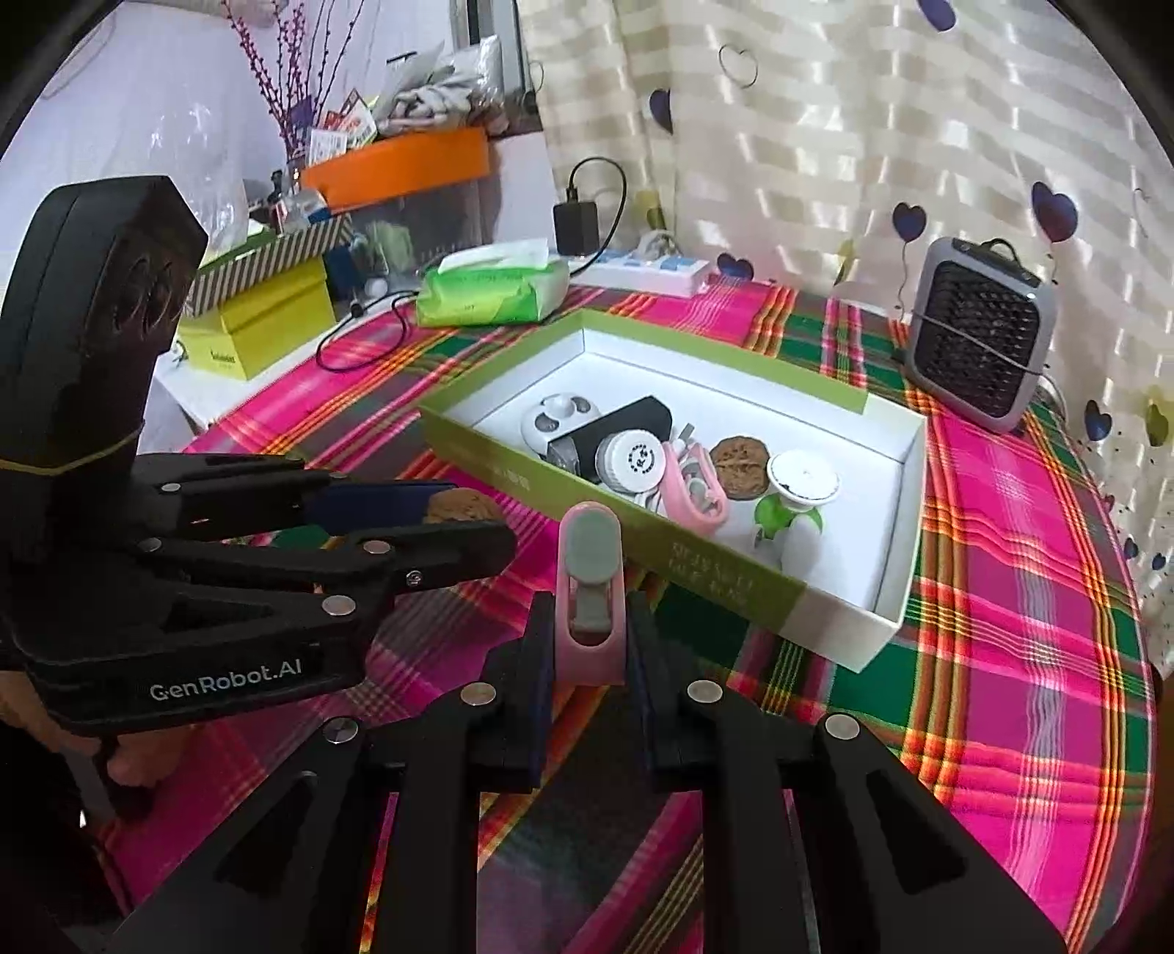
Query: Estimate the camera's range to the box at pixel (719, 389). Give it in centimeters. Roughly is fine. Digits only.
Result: 27
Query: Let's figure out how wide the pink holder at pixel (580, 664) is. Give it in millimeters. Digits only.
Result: 17
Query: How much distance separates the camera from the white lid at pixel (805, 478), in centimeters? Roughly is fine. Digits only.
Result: 17
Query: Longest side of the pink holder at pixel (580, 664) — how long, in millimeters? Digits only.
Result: 49
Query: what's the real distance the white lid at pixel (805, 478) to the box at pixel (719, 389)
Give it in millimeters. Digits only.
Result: 119
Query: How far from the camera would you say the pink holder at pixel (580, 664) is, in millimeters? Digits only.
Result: 105
